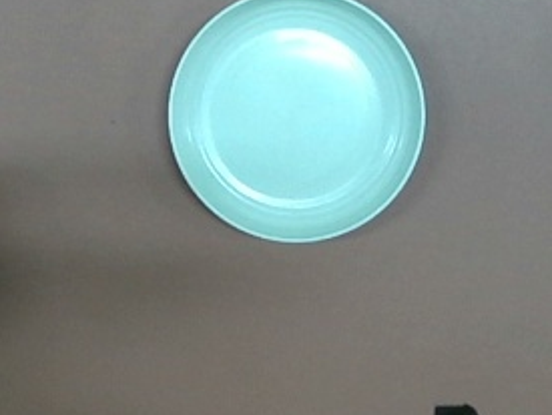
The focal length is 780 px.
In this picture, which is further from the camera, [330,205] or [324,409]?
[324,409]

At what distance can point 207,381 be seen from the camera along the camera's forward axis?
2.190 ft

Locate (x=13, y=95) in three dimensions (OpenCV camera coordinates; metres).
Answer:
(-0.214, -0.092, 0.620)

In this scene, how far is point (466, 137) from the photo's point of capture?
622mm

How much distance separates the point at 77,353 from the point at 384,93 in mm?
336

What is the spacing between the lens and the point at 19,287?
65.3 centimetres

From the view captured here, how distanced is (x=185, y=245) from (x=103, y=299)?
0.084 meters

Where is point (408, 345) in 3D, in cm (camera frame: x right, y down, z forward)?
(11.0, 11.4, 65.8)

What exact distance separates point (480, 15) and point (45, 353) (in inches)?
17.94

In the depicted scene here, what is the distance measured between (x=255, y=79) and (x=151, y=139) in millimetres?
99

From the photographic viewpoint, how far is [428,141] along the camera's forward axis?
0.623 m

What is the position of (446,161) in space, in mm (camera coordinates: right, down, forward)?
(137, -38, 626)

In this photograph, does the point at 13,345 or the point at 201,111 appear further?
the point at 13,345

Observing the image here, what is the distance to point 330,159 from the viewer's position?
0.619 metres

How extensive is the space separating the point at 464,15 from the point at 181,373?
1.235ft

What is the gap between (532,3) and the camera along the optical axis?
60.0 centimetres

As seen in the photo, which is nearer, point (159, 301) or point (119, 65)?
point (119, 65)

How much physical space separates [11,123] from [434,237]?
1.176 ft

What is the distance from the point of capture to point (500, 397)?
0.667m

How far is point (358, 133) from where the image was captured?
0.614 m

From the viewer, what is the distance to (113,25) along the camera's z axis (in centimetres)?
60.8
